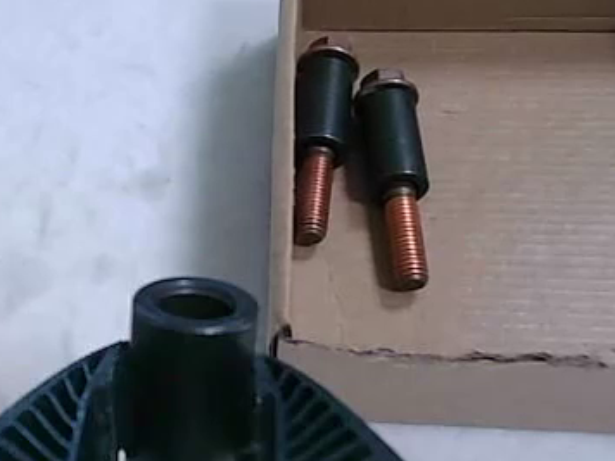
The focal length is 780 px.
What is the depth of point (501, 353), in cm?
21.6
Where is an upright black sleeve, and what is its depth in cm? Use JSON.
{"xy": [192, 420], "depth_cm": 12.0}
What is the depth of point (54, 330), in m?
0.230
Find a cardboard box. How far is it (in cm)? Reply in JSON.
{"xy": [507, 368], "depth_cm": 17.3}
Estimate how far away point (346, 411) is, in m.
0.113
